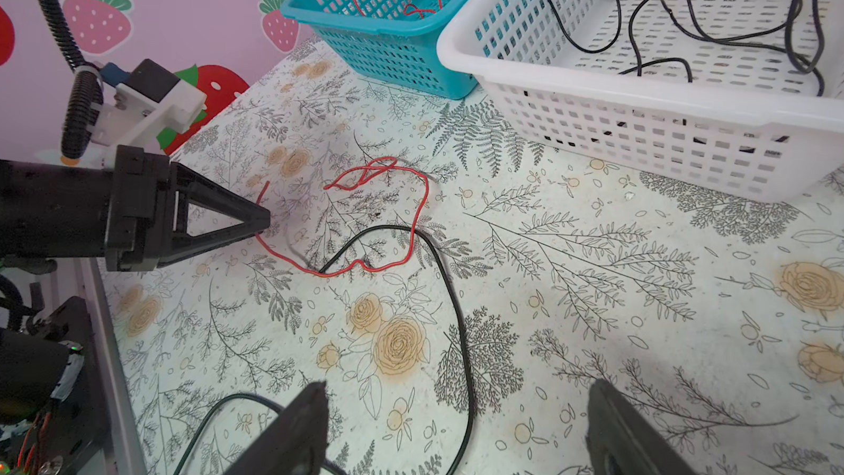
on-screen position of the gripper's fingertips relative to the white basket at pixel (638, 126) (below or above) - Below.
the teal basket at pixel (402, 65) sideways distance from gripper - Left by 2.1 inches.
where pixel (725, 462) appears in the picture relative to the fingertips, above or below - Below.
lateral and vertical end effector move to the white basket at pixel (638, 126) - Right by 4.3 inches, up by 1.1 inches.
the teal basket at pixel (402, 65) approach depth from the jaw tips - 13.1 inches.
